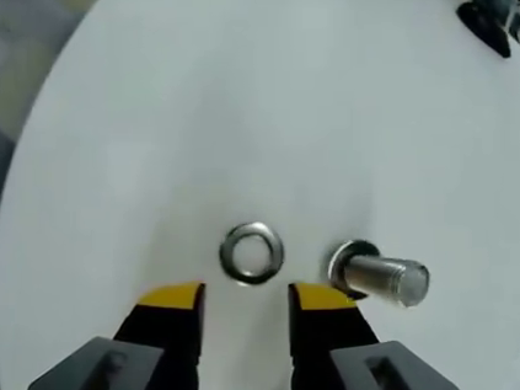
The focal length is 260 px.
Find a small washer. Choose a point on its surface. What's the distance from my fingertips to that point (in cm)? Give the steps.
Where the fingertips would meet: pixel (245, 289), depth ~ 12.5 cm
Small washer: pixel (255, 229), depth ~ 14.3 cm
Forward = object depth - fingertip depth = 14.3 - 12.5 = 1.8 cm
Right of the fingertips ~ 0.6 cm
Down from the fingertips ~ -2.9 cm
Total distance = sqrt(forward**2 + right**2 + down**2) = sqrt(1.8**2 + 0.6**2 + (-2.9)**2) = 3.5 cm
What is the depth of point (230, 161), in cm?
15.3
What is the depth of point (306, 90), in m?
0.165
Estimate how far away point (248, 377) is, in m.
0.120
